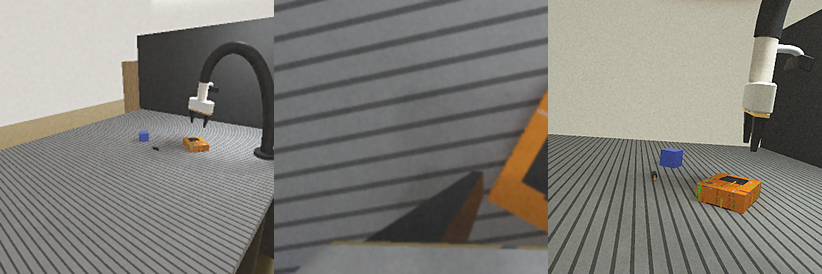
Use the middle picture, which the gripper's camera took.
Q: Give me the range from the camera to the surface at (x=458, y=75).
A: 25.2cm
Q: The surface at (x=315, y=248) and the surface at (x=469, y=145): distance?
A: 14.9cm
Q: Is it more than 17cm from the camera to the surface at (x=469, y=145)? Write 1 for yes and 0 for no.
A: 1
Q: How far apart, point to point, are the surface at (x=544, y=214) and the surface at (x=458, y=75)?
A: 10.4cm
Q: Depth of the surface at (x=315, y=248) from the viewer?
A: 34.0cm
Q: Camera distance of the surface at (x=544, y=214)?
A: 22.2cm
